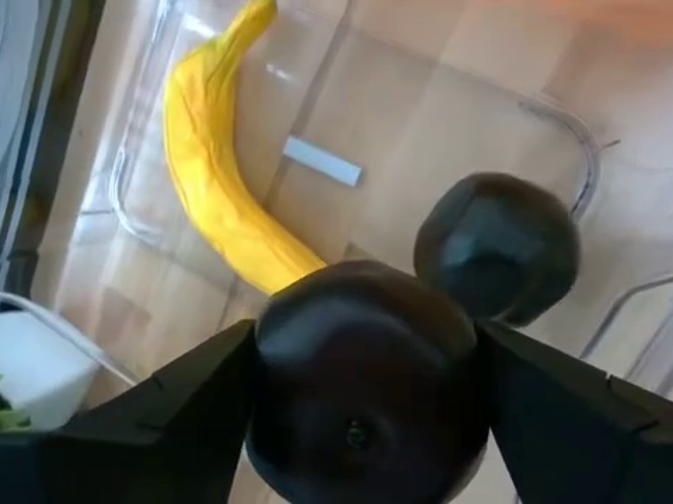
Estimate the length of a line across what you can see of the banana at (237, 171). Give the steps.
Actual size ≈ 11.5 cm
Edges: (212, 37), (260, 290)
Apparent size = √((260 - 212)² + (290 - 37)²) = 258 px
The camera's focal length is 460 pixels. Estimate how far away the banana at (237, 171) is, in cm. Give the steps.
Distance from the camera = focal length · actual size / apparent size = 460 · 11.5 / 258 = 20.5 cm
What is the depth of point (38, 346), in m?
0.257
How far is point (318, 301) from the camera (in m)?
0.089
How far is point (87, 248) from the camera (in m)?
0.279
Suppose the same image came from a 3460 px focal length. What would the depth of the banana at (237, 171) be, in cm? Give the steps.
Distance from the camera = focal length · actual size / apparent size = 3460 · 11.5 / 258 = 154.2 cm
